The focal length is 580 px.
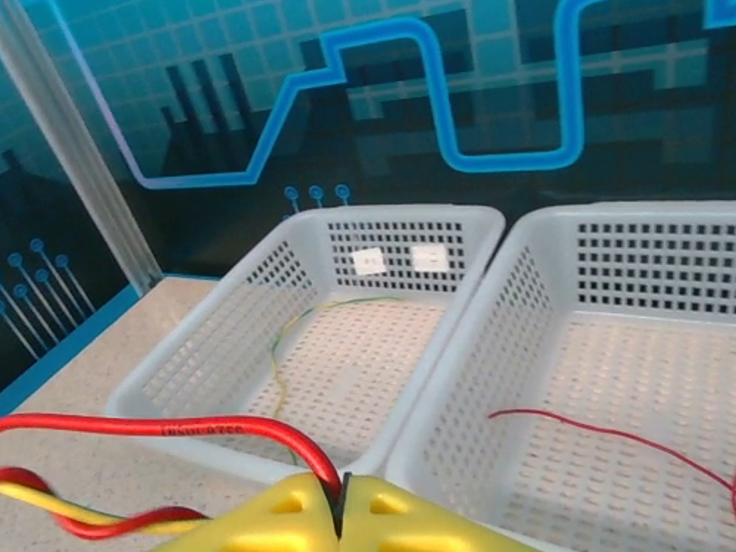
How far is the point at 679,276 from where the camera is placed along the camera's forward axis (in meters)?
0.513

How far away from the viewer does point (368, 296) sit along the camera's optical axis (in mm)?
680

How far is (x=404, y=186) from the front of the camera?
0.622 m

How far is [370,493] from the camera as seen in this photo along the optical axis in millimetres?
83

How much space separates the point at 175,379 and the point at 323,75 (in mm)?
333

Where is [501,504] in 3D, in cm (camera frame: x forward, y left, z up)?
(41.7, -9.6, -16.5)

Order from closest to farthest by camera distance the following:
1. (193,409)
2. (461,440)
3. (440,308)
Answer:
(461,440) → (193,409) → (440,308)

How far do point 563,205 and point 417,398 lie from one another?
0.266 m

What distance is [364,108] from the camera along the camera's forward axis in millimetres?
588

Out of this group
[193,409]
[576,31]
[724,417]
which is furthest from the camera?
[193,409]

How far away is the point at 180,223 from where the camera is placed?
32.76 inches

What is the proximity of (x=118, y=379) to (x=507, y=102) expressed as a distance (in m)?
0.536

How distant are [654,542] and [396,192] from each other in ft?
1.308

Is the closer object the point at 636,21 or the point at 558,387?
the point at 636,21

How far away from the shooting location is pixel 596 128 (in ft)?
1.647

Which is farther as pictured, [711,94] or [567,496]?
[711,94]

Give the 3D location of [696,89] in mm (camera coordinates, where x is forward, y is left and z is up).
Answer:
(453, -249, 141)

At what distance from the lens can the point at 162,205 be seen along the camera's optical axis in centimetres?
82.6

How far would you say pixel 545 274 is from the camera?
1.803 ft

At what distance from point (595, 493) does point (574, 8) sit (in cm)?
36.3

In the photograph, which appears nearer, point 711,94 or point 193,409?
point 711,94

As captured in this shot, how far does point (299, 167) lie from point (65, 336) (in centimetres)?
45.1

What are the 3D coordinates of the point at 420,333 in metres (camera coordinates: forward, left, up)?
(0.603, -0.053, -0.060)
